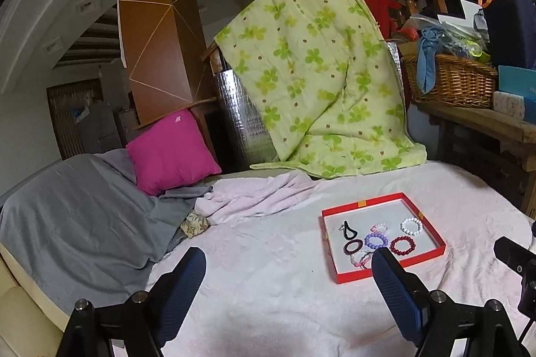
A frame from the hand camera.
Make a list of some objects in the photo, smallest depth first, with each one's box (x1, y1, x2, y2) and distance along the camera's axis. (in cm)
white beaded bracelet: [370, 223, 389, 234]; 56.2 cm
red box tray: [322, 192, 446, 284]; 62.1 cm
pink blanket: [195, 170, 321, 224]; 85.4 cm
pink pillow: [126, 110, 221, 196]; 89.9 cm

